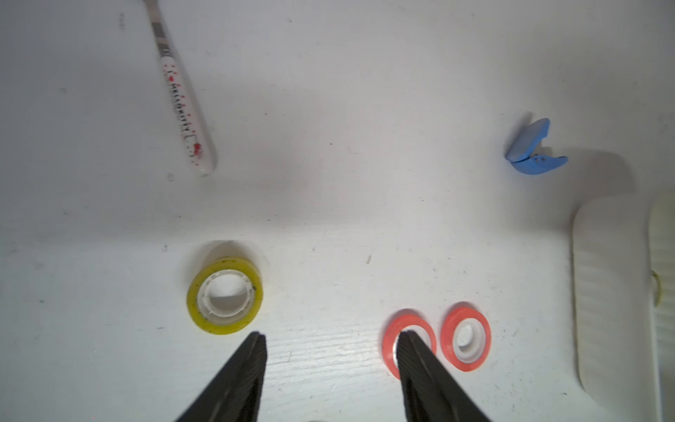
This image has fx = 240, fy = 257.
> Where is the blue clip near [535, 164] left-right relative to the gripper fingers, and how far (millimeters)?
211 mm right.
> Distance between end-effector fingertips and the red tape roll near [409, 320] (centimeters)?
Looks like 14.4 cm.
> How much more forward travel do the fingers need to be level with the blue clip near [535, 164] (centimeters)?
Approx. 17.6 cm.
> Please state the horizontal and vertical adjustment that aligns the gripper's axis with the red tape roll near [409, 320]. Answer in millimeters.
Shift 68 mm right and 94 mm down.
